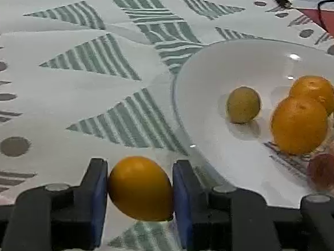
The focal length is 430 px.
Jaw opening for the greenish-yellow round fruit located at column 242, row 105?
about 2.6 centimetres
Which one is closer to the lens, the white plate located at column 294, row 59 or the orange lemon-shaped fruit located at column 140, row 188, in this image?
the orange lemon-shaped fruit
